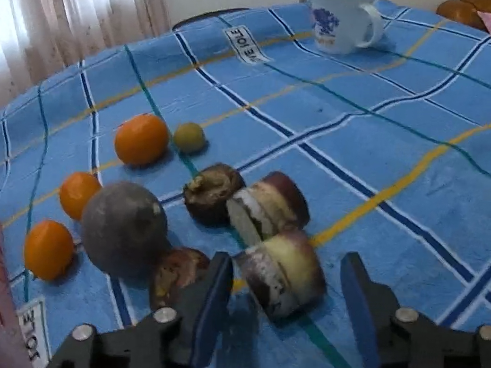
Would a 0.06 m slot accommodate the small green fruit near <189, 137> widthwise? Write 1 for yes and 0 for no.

1

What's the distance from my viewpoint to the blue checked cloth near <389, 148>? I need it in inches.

7.7 in

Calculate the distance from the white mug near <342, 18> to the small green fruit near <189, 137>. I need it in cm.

26.8 cm

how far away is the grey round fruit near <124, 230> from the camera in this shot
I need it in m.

0.117 m

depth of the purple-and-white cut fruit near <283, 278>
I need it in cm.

10.3 cm

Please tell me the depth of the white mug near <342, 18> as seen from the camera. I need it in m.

0.334 m

